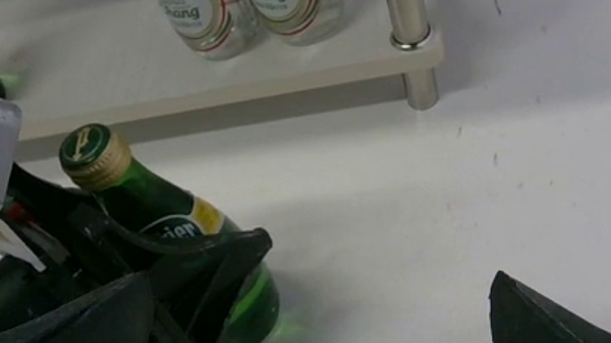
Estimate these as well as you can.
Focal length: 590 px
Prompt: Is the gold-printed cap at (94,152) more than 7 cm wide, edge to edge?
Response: No.

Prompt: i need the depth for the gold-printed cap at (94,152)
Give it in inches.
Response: Roughly 9.7 in.

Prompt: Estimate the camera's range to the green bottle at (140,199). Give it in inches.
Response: Roughly 10.5 in.

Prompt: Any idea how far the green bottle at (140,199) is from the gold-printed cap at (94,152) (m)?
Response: Roughly 0.031 m.

